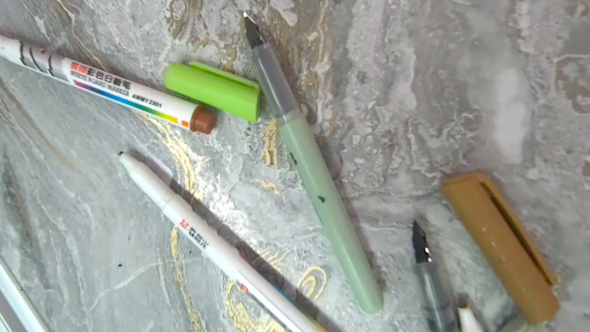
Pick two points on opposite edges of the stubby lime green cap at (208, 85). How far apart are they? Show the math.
Actual size ≈ 4.2 cm
Endpoints: (166, 69), (260, 105)
Size in the image = √((260 − 166)² + (105 − 69)²) = 101 px
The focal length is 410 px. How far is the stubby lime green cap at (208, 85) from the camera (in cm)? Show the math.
Depth = focal length × actual size / size in the image = 410 × 4.2 / 101 = 17.0 cm
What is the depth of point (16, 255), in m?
0.206
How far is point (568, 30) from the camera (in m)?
0.150
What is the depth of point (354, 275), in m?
0.166
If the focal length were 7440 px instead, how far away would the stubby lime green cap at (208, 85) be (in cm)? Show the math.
Depth = focal length × actual size / size in the image = 7440 × 4.2 / 101 = 309.4 cm
